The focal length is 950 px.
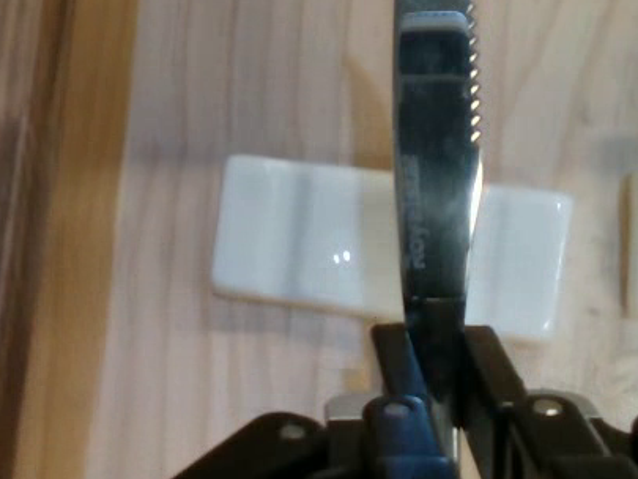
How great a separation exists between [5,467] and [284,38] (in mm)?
170

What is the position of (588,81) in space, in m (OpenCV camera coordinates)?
(0.082, -0.049, 0.297)

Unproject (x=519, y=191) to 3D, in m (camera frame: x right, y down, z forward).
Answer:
(0.057, -0.014, 0.278)

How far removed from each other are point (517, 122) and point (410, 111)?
0.14 metres

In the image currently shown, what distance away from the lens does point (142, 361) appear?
1.006 ft

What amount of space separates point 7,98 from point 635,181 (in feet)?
0.57

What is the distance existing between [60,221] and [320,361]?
10.1 centimetres

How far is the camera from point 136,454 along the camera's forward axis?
30.2 centimetres

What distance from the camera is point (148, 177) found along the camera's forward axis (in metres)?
0.32

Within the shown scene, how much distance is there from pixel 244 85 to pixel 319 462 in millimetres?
202

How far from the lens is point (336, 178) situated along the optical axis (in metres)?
0.29

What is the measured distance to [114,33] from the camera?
32.6cm

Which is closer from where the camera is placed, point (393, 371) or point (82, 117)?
point (393, 371)

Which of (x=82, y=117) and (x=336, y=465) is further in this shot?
(x=82, y=117)

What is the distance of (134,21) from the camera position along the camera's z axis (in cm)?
32.5

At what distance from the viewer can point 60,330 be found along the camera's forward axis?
1.028ft

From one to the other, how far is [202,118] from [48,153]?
0.344 feet

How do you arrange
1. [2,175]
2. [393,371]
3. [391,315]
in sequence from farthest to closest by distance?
[391,315]
[2,175]
[393,371]

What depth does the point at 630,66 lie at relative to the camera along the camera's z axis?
296mm

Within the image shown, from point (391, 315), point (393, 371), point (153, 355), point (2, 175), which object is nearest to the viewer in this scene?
point (393, 371)

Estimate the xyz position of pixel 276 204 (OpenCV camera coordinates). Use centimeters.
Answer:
(-1.3, -1.1, 29.0)

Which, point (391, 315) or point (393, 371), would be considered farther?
point (391, 315)

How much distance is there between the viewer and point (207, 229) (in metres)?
0.31
